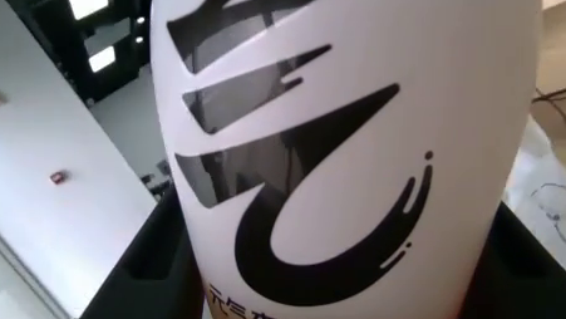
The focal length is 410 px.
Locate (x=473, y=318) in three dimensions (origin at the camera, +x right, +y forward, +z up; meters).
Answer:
(0.040, 0.083, -0.033)

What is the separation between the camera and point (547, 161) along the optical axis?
33.7 cm

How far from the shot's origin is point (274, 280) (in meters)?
0.07

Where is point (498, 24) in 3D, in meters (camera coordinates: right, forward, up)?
(0.030, 0.056, 0.018)

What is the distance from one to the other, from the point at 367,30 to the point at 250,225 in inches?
1.37

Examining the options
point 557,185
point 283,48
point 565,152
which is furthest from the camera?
point 565,152

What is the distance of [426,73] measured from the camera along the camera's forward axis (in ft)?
0.18

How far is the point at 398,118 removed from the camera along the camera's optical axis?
0.06 meters

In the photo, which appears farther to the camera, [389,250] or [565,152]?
[565,152]

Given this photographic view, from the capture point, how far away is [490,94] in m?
0.06

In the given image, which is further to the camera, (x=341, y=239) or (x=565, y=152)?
(x=565, y=152)

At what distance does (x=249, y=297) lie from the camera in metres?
0.07

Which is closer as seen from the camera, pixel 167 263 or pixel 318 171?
pixel 318 171

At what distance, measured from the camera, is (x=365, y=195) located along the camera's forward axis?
6.2cm

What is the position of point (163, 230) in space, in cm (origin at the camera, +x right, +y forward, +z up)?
(-2.6, 9.1, -1.6)

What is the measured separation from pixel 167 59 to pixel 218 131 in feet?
0.05

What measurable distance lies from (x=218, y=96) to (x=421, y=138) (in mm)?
30

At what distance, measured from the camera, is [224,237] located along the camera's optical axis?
0.07m

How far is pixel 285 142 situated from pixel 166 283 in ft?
0.12

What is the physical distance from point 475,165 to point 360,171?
0.02 meters

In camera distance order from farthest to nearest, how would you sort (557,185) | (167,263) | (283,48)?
(557,185) → (167,263) → (283,48)

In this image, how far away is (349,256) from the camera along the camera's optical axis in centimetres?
6.6

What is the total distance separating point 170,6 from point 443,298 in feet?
0.23
